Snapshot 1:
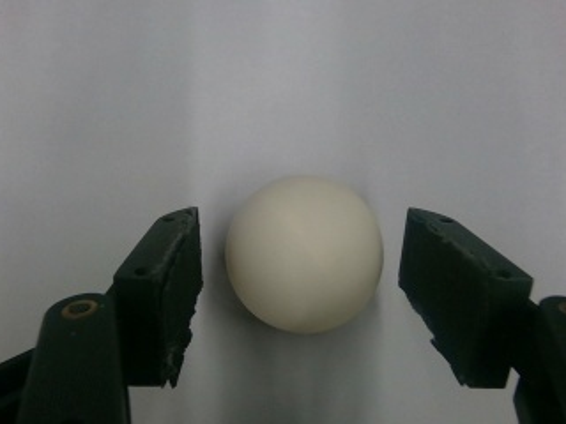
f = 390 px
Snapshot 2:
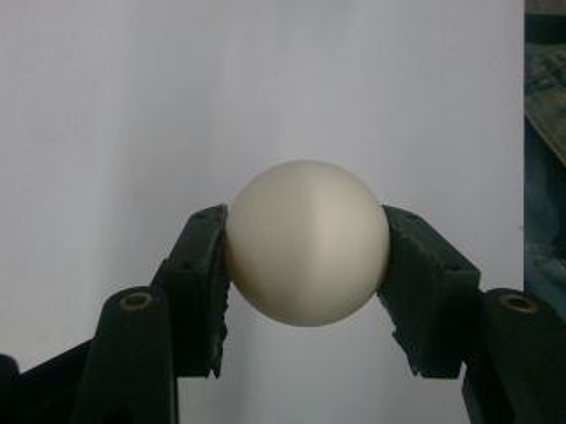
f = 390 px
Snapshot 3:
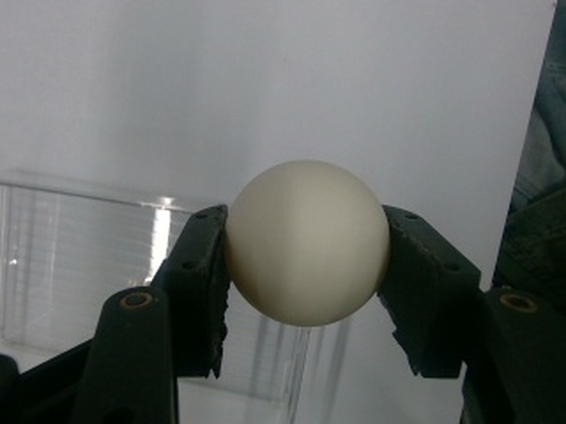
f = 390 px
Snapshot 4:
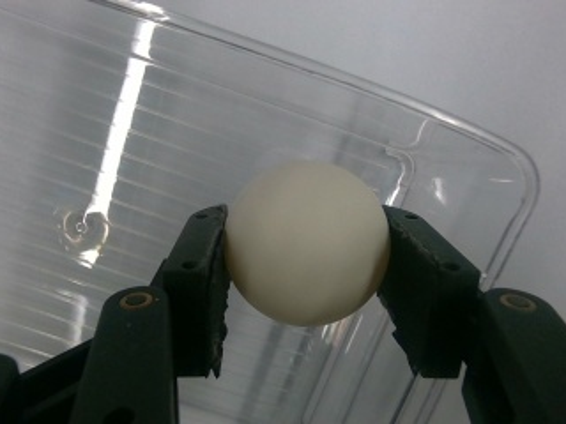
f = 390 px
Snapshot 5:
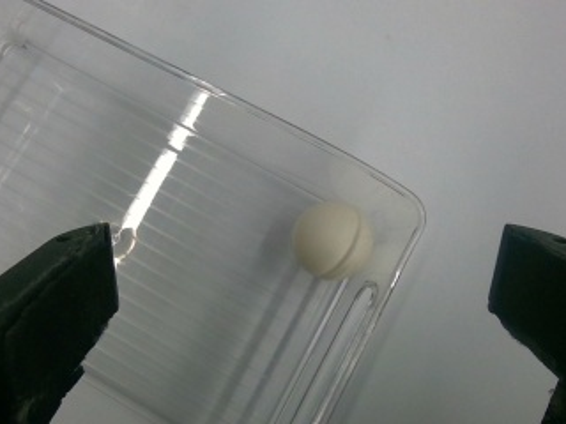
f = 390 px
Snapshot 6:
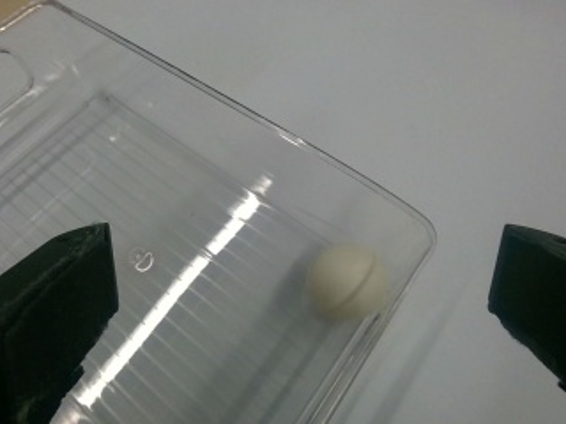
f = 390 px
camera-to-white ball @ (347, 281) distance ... 18.2 centimeters.
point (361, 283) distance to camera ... 18.1 centimeters.
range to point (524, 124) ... 27.9 centimeters.
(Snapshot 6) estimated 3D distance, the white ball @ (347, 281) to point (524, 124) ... 19.7 centimeters.
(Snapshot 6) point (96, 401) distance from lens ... 19.9 centimeters.
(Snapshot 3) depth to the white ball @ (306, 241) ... 7.5 centimeters.
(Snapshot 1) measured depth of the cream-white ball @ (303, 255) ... 8.3 centimeters.
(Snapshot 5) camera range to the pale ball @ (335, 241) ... 18.0 centimeters.
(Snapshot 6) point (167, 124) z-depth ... 28.3 centimeters.
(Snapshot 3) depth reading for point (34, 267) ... 31.4 centimeters.
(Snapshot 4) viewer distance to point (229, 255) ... 8.2 centimeters.
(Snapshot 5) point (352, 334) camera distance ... 22.2 centimeters.
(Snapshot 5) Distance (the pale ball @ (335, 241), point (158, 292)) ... 11.0 centimeters.
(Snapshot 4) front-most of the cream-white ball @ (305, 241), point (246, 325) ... The cream-white ball @ (305, 241).
